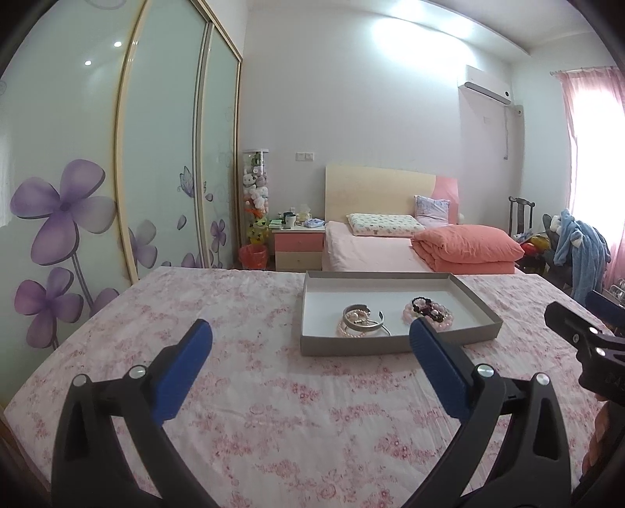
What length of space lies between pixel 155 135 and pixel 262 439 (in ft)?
4.32

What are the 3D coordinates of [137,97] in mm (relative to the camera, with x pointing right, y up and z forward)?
(-791, 715, 687)

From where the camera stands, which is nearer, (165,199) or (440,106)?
(165,199)

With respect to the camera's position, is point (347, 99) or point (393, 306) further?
point (347, 99)

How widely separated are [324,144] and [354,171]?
1.342 feet

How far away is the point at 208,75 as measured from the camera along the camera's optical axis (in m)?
1.30

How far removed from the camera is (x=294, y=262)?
221.3 cm

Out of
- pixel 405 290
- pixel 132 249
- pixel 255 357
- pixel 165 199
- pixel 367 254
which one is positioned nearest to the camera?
pixel 255 357

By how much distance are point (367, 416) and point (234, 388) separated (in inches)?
6.00

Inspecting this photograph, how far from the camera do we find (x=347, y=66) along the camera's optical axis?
1929mm

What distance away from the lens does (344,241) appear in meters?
1.83

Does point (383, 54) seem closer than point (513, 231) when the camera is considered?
Yes

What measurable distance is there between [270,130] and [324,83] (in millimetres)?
752

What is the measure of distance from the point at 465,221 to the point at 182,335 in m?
3.01

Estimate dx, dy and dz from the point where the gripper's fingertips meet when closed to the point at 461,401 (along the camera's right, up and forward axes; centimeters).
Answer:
(5.0, -1.4, -7.4)

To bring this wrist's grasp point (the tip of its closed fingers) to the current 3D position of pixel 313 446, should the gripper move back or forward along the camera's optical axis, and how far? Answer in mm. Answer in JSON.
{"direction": "forward", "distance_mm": 43}

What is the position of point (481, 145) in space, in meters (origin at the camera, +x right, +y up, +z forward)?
(2.076, 1.340, 2.159)

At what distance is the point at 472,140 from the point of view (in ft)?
7.05

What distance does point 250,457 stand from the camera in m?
0.16

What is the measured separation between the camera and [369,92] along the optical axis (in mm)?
2028

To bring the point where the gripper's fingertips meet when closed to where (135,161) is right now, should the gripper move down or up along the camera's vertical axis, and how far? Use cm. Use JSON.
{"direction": "up", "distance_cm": 45.5}

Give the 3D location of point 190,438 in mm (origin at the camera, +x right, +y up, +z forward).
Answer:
(-121, -182, 162)

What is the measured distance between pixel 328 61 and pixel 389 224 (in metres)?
1.83

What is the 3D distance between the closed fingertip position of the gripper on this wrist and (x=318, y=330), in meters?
0.24

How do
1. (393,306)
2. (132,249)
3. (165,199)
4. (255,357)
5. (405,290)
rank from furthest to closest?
1. (165,199)
2. (132,249)
3. (405,290)
4. (393,306)
5. (255,357)

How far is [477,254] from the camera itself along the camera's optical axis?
3.906ft

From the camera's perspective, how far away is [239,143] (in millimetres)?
2188
